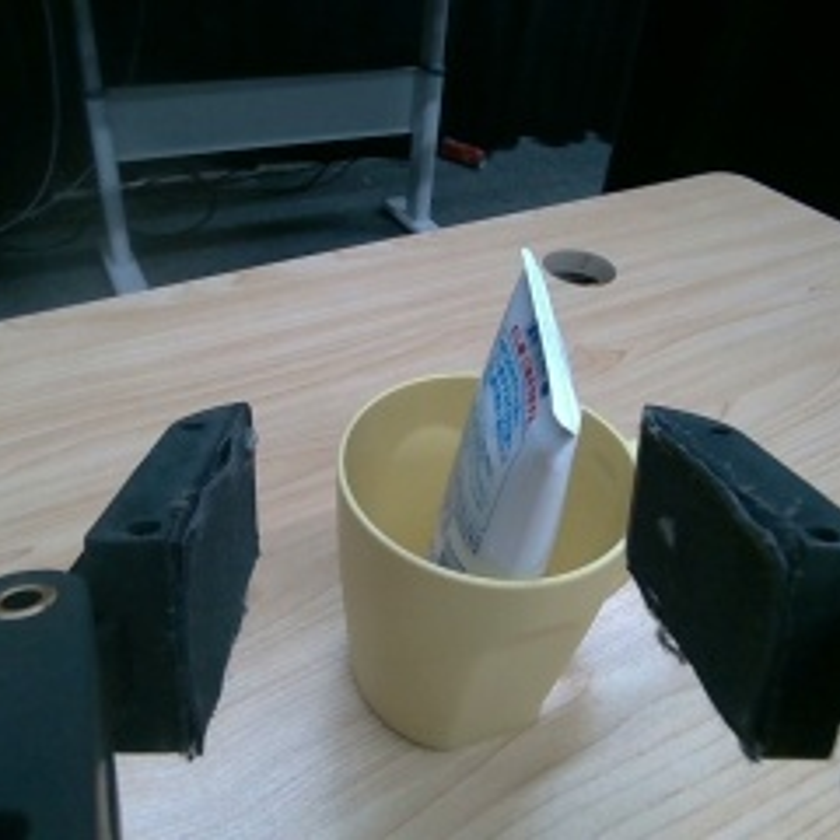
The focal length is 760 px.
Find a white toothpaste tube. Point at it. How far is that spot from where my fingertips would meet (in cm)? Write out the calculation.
Where the fingertips would meet: pixel (436, 471), depth ≈ 11.4 cm
White toothpaste tube: pixel (512, 463), depth ≈ 16.3 cm
Ahead = object depth - fingertip depth = 16.3 - 11.4 = 4.9 cm
Right of the fingertips ≈ 2.1 cm
Down from the fingertips ≈ 0.2 cm
Distance = √(ahead² + right² + down²) = √(4.9² + 2.1² + 0.2²) = 5.3 cm
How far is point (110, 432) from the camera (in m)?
0.36
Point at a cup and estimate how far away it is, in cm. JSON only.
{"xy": [467, 638], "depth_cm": 20.0}
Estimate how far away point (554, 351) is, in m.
0.16
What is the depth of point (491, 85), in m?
2.26
